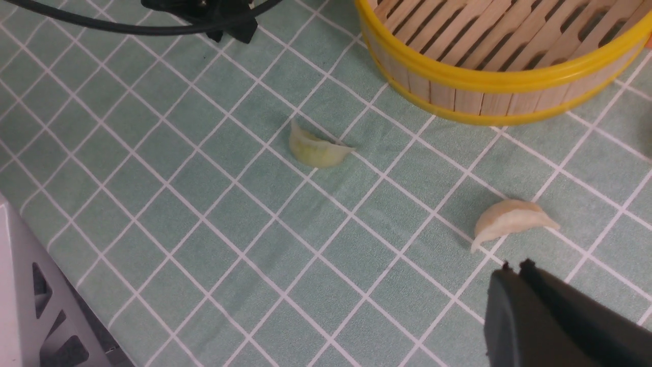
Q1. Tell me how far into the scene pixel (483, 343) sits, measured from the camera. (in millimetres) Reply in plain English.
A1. In this image, the depth of pixel (483, 343) is roughly 313mm.

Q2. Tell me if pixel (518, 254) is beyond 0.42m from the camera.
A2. No

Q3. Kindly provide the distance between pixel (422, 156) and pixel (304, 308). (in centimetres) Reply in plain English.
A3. The actual distance between pixel (422, 156) and pixel (304, 308) is close to 14.7cm.

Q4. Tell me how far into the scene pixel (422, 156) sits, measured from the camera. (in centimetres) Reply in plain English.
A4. The z-distance from the camera to pixel (422, 156) is 35.8cm.

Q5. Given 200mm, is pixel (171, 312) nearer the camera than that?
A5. No

